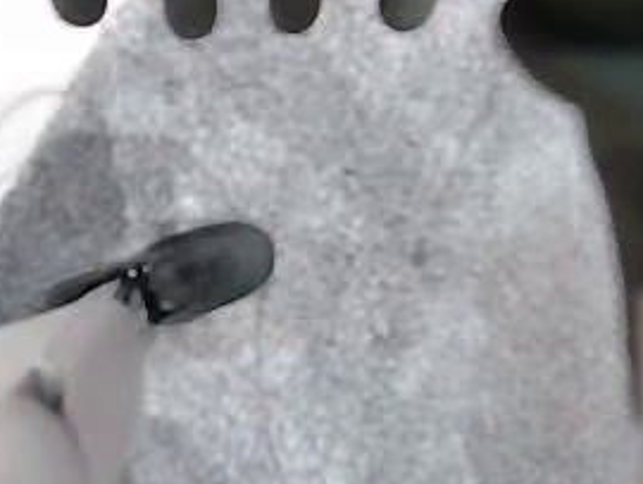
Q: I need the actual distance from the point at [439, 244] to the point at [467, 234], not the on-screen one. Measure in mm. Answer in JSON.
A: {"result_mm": 26}
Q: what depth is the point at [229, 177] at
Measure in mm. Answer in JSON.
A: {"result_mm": 611}
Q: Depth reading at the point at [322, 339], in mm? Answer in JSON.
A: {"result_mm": 624}
